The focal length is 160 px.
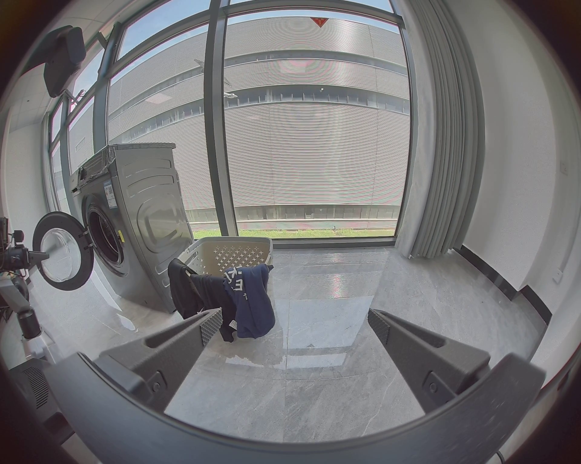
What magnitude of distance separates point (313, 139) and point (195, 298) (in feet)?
3.795

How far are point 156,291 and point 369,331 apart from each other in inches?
39.34

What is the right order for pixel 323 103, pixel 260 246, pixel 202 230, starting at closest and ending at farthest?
pixel 260 246, pixel 323 103, pixel 202 230

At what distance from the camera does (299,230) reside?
4.322ft

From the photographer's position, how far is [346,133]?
977 mm

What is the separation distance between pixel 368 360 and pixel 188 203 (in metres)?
1.584

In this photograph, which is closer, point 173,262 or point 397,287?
point 173,262

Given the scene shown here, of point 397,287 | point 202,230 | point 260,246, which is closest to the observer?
point 260,246

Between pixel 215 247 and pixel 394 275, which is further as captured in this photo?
pixel 394 275

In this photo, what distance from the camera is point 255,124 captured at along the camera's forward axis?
962 mm

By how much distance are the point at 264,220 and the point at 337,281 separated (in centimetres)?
73.5

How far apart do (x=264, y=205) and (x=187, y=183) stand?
0.681 m

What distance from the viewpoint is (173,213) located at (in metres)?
0.713

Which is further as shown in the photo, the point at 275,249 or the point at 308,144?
the point at 275,249

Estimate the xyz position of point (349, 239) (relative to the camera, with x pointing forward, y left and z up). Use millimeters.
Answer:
(1313, -508, -61)

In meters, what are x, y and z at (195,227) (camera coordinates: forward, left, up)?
(1.304, 0.867, 0.040)

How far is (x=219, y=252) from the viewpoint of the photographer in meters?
0.745

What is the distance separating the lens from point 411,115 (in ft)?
2.798

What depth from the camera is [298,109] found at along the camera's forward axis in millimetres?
916

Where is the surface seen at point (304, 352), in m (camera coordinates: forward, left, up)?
(0.536, -0.056, -0.482)

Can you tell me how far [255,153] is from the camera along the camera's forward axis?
1057mm

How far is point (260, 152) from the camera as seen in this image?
1053mm

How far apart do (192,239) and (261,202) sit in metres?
0.577
